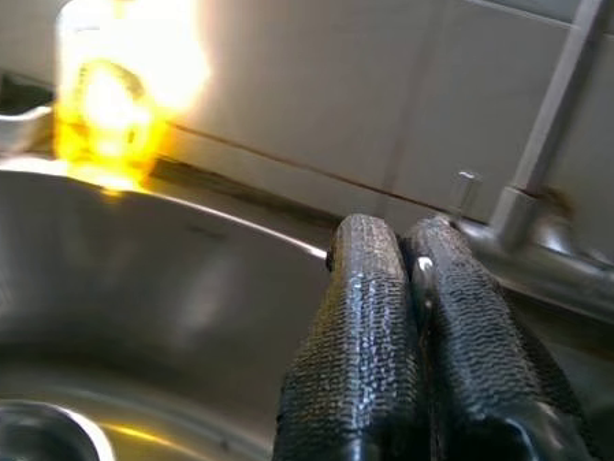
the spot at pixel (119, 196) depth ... 43.7cm
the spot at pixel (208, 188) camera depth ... 45.9cm
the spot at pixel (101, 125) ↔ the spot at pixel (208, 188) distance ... 9.4cm
